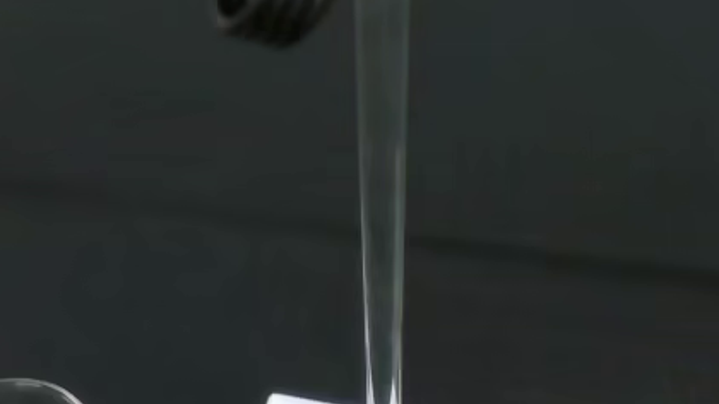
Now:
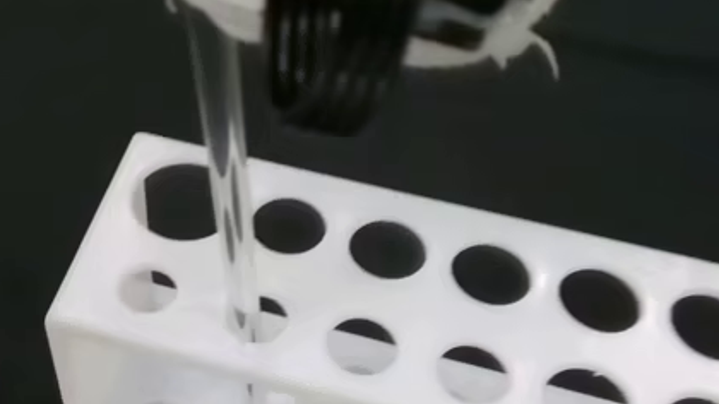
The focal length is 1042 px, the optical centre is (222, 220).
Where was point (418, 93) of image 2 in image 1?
[507, 327]
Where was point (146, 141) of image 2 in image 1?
[281, 401]
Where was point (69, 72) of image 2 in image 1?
[187, 324]
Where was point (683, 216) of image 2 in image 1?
out of view
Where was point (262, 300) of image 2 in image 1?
out of view
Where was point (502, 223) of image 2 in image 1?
out of view
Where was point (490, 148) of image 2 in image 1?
[581, 376]
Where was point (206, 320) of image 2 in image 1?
out of view
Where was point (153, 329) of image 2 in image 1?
out of view
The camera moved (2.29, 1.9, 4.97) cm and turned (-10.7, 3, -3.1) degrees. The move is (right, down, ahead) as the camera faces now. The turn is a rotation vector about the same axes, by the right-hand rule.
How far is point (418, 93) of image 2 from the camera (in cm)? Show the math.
Same point in image 1: (507, 327)
Lens distortion: small
With the camera's turn undone = (507, 327) rotated by (10.7, -3, 3.1) degrees = (447, 145)
Shift in y = 145 - 93 = 52 px
Pixels from centre = 145 - 220 = -75 px
Depth = (focal length × move down - pixels from centre × move ahead) / shift = (1042 × 1.9 - (-75) × 4.97) / 52 = (1979.8 - (-372.75)) / 52 = 2352.55 / 52 = 45.2 cm
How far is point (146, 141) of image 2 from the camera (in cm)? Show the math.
Same point in image 1: (281, 401)
Lens distortion: small
With the camera's turn undone = (281, 401) rotated by (10.7, -3, 3.1) degrees = (221, 206)
Shift in x = 221 - 146 = 75 px
Pixels from centre = 221 - 222 = -1 px
Depth = (focal length × move right - pixels from centre × move ahead) / shift = (1042 × 2.29 - (-1) × 4.97) / 75 = (2386.18 - (-4.97)) / 75 = 2391.15 / 75 = 31.9 cm
